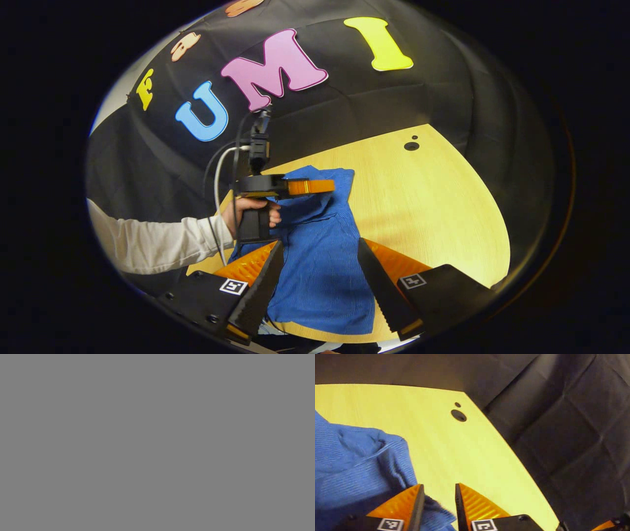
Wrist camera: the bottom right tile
Q1. What's the z-distance of pixel (364, 373) from the camera? Use millimetres. Just the number.
A1. 256

Q2. Next, the distance between pixel (499, 512) and pixel (562, 423). Use millimetres. Just the number.
A2. 722

Q3. depth check: pixel (562, 423) beyond pixel (459, 366)?
A3. yes

Q4. Could you estimate how much farther pixel (423, 389) is from the camera than pixel (499, 512)? Use millimetres. Just the number.
A4. 317

Q5. Give the 3D distance separating pixel (406, 480) and pixel (534, 404). Use millimetres. Just the number.
A5. 690

